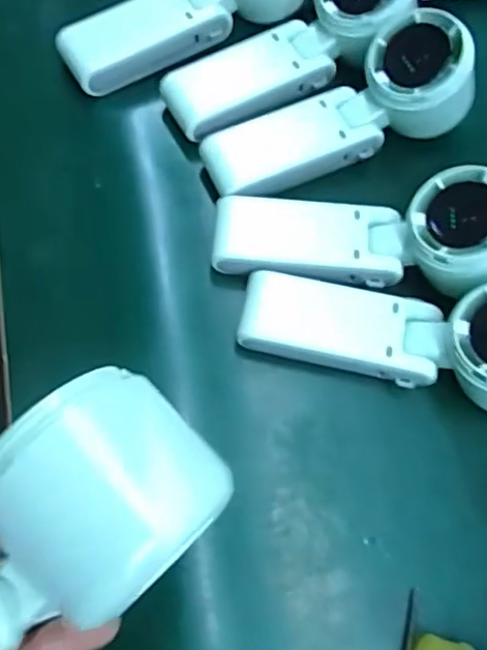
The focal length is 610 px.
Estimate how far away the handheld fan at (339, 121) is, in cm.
34.5
